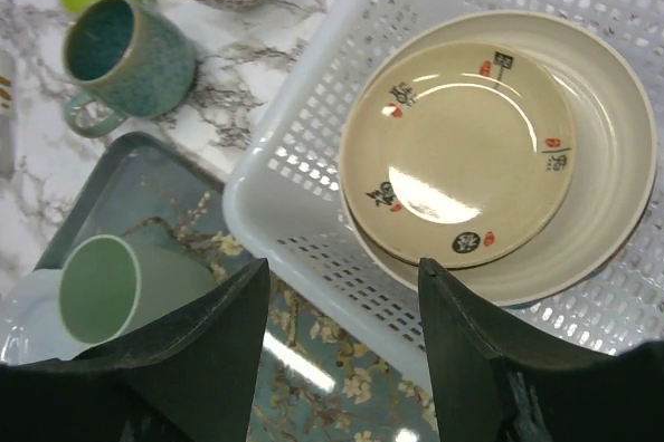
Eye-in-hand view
Moving the dark teal mug at (130, 60) the least distance sideways to touch a side border, which border, left or right, would it touch?
Left.
Which side edge of the image is the dark teal mug at (130, 60) close to, right or left?
Left.
